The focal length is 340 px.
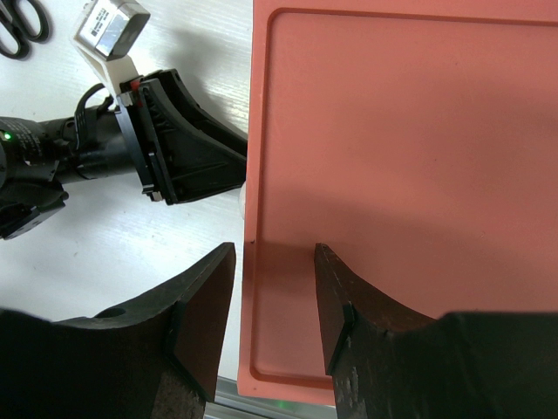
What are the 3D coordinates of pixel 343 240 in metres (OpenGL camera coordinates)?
(0.024, -0.014, -0.149)

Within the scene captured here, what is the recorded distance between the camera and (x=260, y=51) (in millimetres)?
129

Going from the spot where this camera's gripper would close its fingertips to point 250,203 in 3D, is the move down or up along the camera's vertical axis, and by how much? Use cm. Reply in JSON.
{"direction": "up", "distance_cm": 2.0}

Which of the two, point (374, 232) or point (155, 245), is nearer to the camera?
point (374, 232)

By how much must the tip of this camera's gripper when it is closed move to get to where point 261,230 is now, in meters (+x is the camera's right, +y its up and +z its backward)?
(-0.005, 0.009, -0.001)

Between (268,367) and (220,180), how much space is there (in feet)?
0.535

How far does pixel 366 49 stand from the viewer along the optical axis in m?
0.131

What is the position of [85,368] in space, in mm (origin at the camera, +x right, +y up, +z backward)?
(-28, -23, -48)

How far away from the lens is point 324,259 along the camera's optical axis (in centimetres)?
12.1

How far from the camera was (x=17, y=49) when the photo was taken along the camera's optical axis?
1.142ft

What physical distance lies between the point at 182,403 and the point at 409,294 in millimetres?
108

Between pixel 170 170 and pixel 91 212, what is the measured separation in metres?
0.177

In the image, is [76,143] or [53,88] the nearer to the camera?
[76,143]

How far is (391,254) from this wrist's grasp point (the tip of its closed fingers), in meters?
0.052

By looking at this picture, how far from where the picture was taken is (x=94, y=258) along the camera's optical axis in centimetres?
40.0

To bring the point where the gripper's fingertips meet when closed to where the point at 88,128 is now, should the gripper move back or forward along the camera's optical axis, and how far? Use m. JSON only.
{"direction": "forward", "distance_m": 0.118}

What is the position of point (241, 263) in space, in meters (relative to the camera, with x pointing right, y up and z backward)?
(-0.051, -0.063, -0.385)

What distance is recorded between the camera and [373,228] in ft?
0.483

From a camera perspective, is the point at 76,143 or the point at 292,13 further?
the point at 76,143

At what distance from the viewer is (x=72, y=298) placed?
415 mm

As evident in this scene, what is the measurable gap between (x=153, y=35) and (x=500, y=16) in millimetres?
315

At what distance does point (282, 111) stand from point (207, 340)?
0.088 meters

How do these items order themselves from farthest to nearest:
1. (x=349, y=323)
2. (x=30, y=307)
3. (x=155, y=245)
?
(x=30, y=307) → (x=155, y=245) → (x=349, y=323)

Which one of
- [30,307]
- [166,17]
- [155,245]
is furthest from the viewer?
[30,307]

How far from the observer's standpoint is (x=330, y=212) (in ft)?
0.480

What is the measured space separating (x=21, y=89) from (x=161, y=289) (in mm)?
391

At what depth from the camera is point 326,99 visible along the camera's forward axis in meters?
0.136
